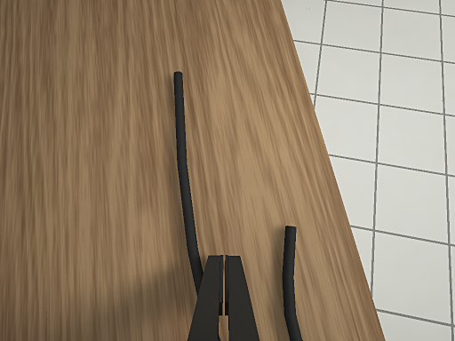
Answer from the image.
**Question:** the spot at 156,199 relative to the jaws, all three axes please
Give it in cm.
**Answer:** left 4.1 centimetres, then up 2.5 centimetres, then forward 2.6 centimetres

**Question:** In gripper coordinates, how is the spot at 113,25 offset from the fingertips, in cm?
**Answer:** left 8.2 centimetres, then up 13.1 centimetres, then forward 10.3 centimetres

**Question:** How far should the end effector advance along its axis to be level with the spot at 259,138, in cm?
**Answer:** 4.8 centimetres

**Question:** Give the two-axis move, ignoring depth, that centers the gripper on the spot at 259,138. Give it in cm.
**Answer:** right 2.2 centimetres, then up 5.7 centimetres

